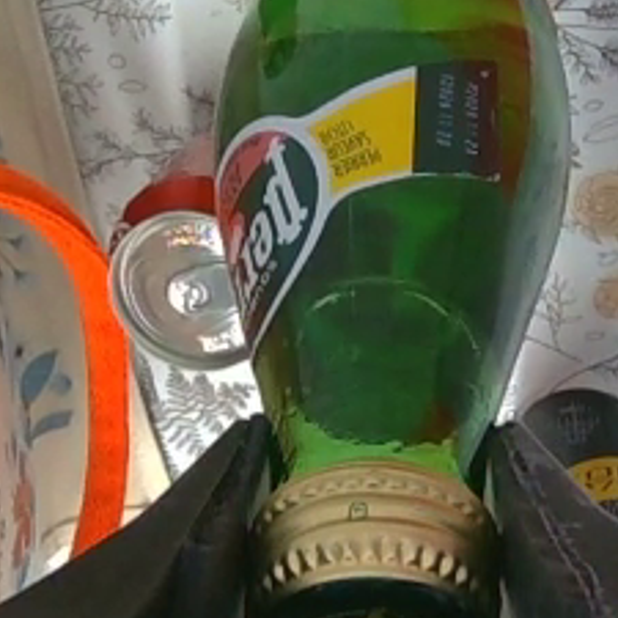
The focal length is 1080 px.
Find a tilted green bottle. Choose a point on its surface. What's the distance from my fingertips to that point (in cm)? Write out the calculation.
Where the fingertips would meet: at (375, 400), depth ~ 14.9 cm
Tilted green bottle: at (385, 199), depth ~ 15.1 cm
Forward = object depth - fingertip depth = 15.1 - 14.9 = 0.2 cm
Right of the fingertips ~ 0.1 cm
Down from the fingertips ~ -2.8 cm
Total distance = sqrt(forward**2 + right**2 + down**2) = sqrt(0.2**2 + 0.1**2 + (-2.8)**2) = 2.8 cm
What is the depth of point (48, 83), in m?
0.427
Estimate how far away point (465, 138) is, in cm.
16.0
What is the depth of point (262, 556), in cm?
10.4
